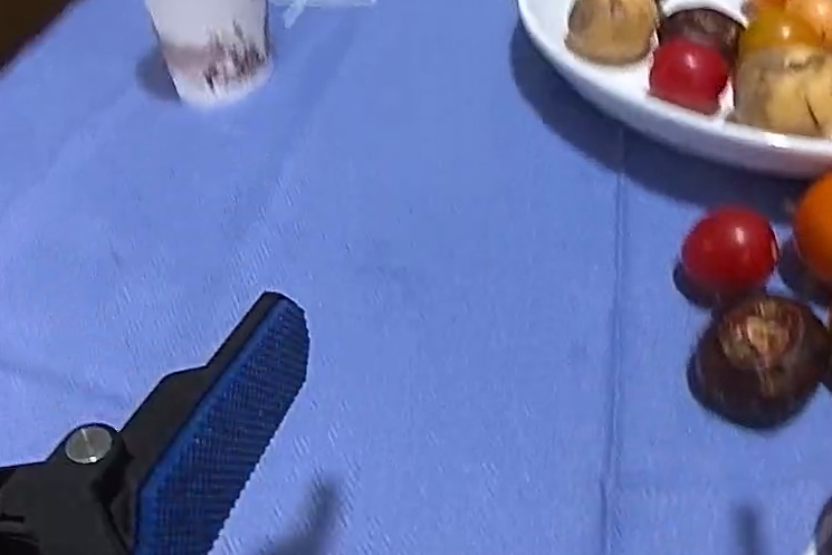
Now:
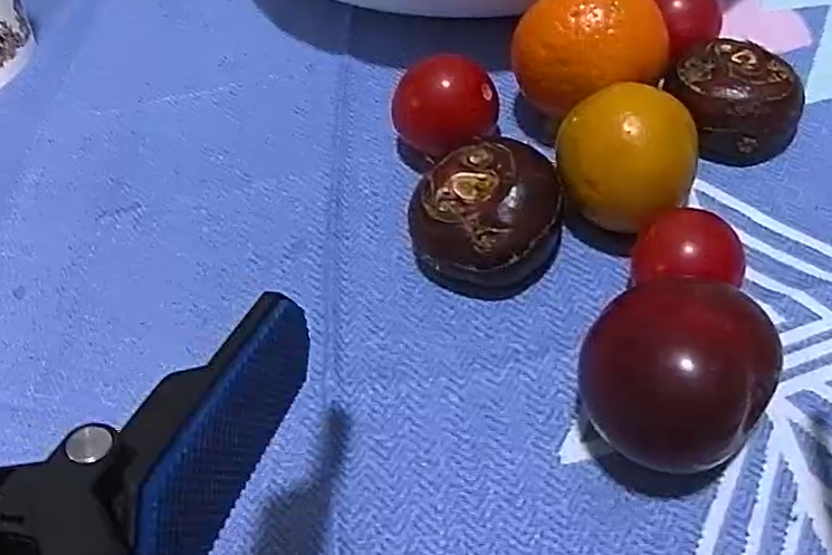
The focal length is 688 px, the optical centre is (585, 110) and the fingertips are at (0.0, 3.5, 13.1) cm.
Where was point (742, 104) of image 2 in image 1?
out of view
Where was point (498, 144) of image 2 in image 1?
[783, 300]
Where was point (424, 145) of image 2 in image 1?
[715, 287]
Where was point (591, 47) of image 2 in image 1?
out of view
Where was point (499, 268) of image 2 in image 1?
[778, 410]
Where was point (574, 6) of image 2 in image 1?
out of view
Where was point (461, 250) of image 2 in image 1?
[748, 389]
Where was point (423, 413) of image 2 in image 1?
[690, 521]
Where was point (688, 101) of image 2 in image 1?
out of view
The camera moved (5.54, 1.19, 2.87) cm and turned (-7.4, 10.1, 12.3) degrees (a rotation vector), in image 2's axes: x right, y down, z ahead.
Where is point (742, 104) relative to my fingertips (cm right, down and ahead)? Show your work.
In image 1: out of view, so can't triangulate
Estimated depth ≈ 19.0 cm
Right of the camera = (x − centre x) × depth / focal length = (742 − 585) × 19.0 / 688 = 4.3 cm
Down from the camera = (y − centre y) × depth / focal length = (104 − 110) × 19.0 / 688 = -0.2 cm
From the fingertips = (right, down, depth) − fingertips = (4.3, -0.2, 19.0) − (0.0, 3.5, 13.1) = (4.3, -3.7, 5.9) cm
Between the fingers? no
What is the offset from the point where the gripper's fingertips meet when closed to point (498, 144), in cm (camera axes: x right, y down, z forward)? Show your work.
In image 1: (783, 300)
Lens distortion: too large to triangulate
Estimated depth ≈ 17.8 cm
Right of the camera = (x − centre x) × depth / focal length = (498 − 585) × 17.8 / 688 = -2.3 cm
Down from the camera = (y − centre y) × depth / focal length = (144 − 110) × 17.8 / 688 = 0.9 cm
From the fingertips = (right, down, depth) − fingertips = (-2.3, 0.9, 17.8) − (0.0, 3.5, 13.1) = (-2.3, -2.6, 4.7) cm
Between the fingers? no
